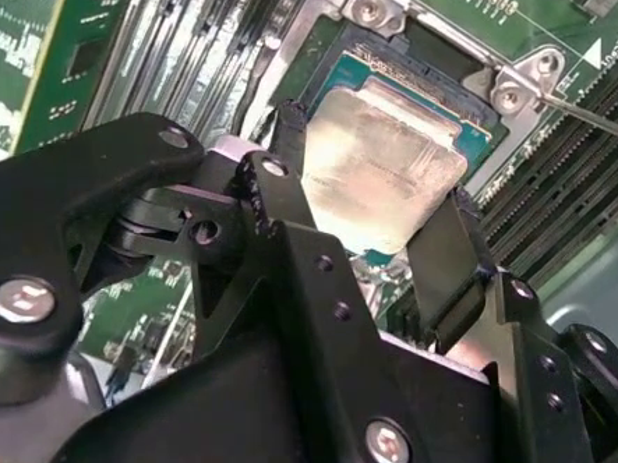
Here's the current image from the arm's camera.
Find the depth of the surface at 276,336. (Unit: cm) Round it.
8 cm.
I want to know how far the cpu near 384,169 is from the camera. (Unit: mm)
143 mm.
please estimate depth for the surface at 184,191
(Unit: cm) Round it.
10 cm.
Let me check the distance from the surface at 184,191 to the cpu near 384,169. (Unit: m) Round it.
0.06 m.
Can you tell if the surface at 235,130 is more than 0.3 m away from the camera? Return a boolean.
False
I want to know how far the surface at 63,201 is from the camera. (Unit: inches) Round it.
3 in.
